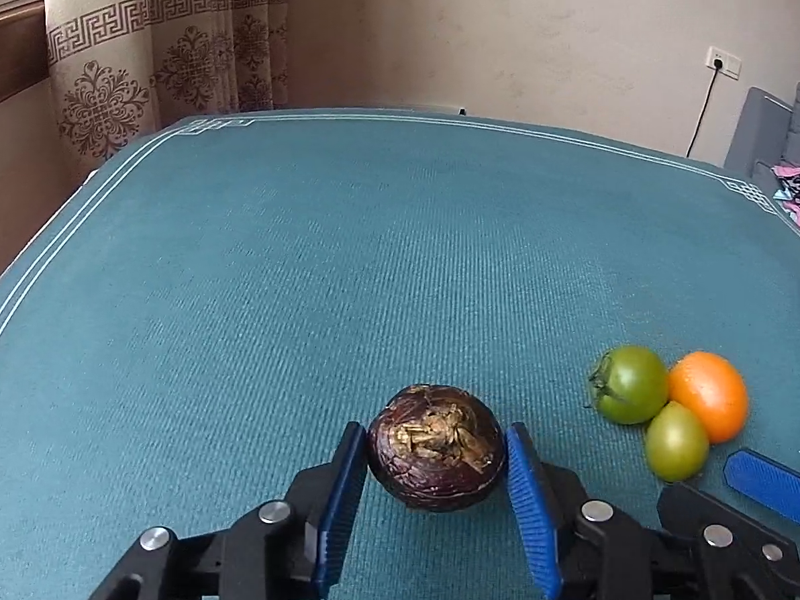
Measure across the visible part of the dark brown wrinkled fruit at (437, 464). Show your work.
Physical size ≈ 3.8 cm
Endpoints: (437, 385), (437, 511)
Size in the image = 511 - 385 = 126 px
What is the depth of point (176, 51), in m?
0.44
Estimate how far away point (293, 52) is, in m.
1.06
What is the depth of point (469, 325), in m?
0.20
